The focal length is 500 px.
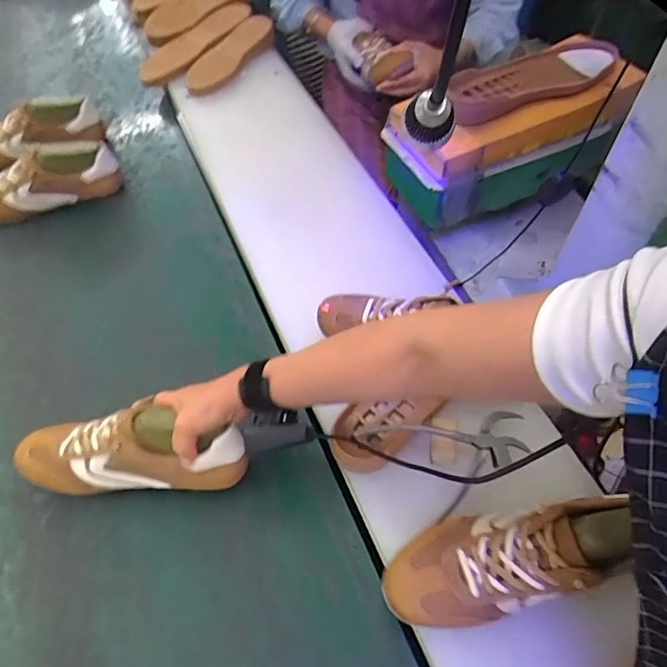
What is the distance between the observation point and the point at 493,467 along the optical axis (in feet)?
1.817

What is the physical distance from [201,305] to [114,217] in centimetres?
27.2

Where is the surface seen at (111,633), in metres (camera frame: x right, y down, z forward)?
(-0.239, 0.323, 0.529)

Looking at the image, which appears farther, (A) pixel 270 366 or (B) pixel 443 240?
(B) pixel 443 240

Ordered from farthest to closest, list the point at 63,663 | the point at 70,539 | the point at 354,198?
1. the point at 354,198
2. the point at 70,539
3. the point at 63,663

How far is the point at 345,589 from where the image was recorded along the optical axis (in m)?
0.573

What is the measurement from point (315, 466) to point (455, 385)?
9.51 inches

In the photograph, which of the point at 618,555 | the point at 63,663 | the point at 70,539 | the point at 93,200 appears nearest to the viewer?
the point at 618,555

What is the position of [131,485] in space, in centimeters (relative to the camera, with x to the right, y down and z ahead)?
(-23.3, 17.5, 57.1)

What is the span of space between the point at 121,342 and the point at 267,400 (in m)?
0.371

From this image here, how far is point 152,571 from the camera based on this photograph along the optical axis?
0.563 meters

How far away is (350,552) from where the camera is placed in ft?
1.923

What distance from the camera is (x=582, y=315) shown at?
28.2 centimetres

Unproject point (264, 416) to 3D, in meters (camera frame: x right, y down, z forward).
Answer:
(-0.071, 0.086, 0.517)

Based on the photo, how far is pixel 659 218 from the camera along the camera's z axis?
50.2cm

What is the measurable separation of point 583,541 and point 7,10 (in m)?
1.779

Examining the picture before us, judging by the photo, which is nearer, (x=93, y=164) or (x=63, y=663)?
(x=63, y=663)

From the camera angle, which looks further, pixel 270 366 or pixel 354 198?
pixel 354 198

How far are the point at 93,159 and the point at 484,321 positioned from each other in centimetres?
79.8

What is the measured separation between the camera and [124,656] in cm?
51.8

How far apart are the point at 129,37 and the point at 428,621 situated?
1324 mm

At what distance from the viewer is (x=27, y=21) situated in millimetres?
1392

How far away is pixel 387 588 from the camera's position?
473 mm
